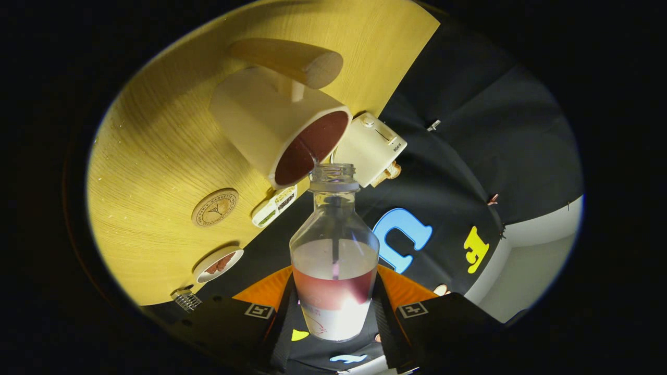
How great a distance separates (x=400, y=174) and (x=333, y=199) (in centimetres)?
82.6

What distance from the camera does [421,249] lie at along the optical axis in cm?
76.7

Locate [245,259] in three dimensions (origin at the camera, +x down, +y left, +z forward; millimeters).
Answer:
(319, 398, 607)

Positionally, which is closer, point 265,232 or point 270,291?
point 270,291

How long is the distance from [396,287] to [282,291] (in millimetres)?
76

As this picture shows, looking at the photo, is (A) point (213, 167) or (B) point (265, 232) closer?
(A) point (213, 167)

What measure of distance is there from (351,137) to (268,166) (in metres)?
0.384

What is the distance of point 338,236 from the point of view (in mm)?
97

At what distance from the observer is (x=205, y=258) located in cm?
28.4

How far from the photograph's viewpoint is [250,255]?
0.616 meters

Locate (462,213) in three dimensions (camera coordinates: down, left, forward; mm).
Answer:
(138, -788, 874)

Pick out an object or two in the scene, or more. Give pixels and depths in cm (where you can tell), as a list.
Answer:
- round wooden coaster [214,207]: 21.3 cm
- wooden handle [292,58]
- small white packet [274,205]: 40.9 cm
- cream cup [271,125]: 8.2 cm
- wooden table [150,156]
- round white dish [219,264]

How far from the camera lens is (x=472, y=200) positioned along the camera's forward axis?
3.022 ft

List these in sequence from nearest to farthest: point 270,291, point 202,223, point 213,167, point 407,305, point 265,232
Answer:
1. point 407,305
2. point 270,291
3. point 213,167
4. point 202,223
5. point 265,232

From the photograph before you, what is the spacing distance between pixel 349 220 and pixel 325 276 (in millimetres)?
43

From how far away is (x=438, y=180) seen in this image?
2.928 ft

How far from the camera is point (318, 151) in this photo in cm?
15.4

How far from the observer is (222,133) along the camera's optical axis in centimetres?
15.3
